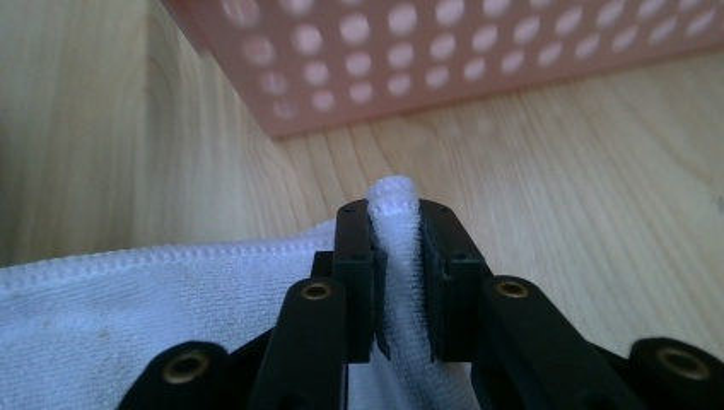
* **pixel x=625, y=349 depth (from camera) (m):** 0.12
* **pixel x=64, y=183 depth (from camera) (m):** 0.16
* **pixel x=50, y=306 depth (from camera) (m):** 0.09
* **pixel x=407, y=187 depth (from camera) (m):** 0.10
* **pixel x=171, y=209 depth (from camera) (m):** 0.15
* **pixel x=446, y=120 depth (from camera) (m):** 0.16
